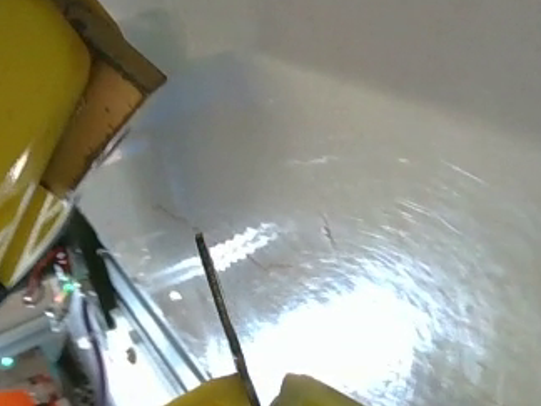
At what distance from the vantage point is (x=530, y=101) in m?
0.06

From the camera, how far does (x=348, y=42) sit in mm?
86

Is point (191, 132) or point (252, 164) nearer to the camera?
point (252, 164)

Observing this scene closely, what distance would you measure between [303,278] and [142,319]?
220mm

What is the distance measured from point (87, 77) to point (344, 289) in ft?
0.18

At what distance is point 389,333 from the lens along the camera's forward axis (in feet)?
0.35

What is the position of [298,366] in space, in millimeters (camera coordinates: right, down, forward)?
(6, 37, 151)

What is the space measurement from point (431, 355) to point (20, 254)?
80 millimetres

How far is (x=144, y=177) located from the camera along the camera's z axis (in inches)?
8.55

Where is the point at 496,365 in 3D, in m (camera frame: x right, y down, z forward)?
(0.029, 0.020, 0.084)

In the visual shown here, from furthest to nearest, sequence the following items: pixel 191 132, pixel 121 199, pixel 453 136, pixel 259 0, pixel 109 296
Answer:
pixel 109 296
pixel 121 199
pixel 191 132
pixel 259 0
pixel 453 136

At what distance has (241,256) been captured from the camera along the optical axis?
158 millimetres

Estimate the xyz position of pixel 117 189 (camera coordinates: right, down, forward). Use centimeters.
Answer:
(-6.2, -0.6, 26.3)

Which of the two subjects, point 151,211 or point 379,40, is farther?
point 151,211

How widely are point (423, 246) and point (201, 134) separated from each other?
0.245 feet

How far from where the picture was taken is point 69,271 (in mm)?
424

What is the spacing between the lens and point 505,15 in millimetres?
62

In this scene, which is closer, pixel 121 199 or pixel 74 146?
pixel 74 146

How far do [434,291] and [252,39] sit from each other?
0.05 meters

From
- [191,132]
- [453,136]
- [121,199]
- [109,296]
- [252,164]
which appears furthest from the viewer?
[109,296]

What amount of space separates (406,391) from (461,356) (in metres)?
0.02

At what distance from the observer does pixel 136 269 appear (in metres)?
0.29

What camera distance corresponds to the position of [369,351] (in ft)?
0.38
